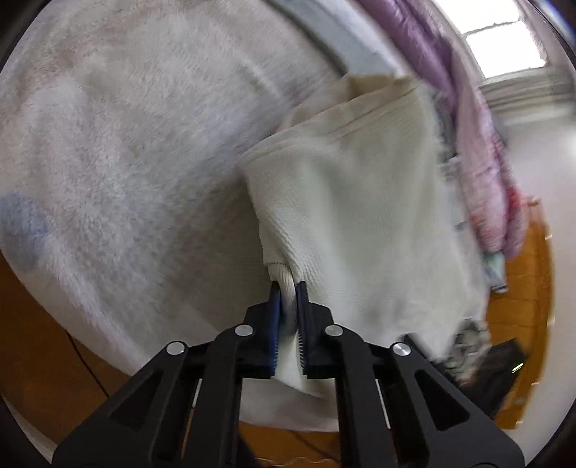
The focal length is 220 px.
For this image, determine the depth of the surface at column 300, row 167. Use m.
It's 0.138 metres away.

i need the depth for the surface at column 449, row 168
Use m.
I'd say 0.476 metres.

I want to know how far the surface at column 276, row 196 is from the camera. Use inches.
Maybe 5.2 inches.

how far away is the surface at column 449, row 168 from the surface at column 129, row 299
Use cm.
That's roughly 69.3 centimetres.

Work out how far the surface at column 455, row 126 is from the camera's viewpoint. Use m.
It's roughly 0.540 metres from the lens.

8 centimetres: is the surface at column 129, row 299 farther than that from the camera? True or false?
True

